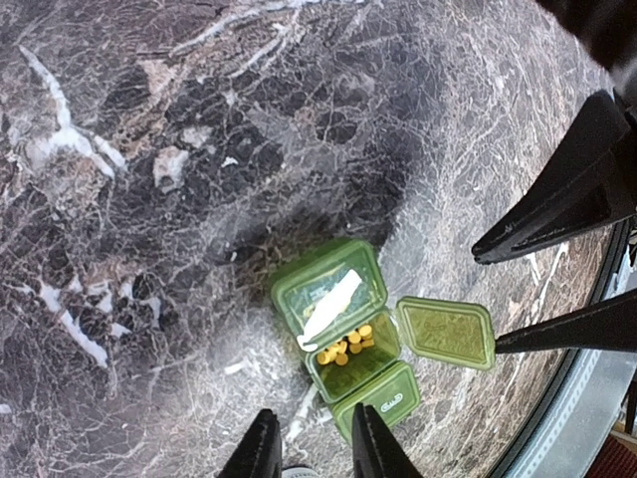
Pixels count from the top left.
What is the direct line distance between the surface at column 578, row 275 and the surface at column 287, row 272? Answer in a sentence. From the surface at column 578, row 275 to the surface at column 287, row 272 it is 30 cm.
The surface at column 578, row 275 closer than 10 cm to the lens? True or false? False
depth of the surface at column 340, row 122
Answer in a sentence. The image puts the surface at column 340, row 122 at a depth of 14 cm.
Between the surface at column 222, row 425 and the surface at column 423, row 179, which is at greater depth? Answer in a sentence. Of the surface at column 222, row 425 and the surface at column 423, row 179, the camera is farther from the surface at column 423, row 179.
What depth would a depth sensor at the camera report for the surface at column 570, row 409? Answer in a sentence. In camera coordinates, the surface at column 570, row 409 has a depth of 28 cm.
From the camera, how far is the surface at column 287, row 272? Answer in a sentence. The z-distance from the camera to the surface at column 287, row 272 is 12 cm.
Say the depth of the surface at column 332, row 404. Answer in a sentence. Looking through the camera, the surface at column 332, row 404 is about 13 cm away.
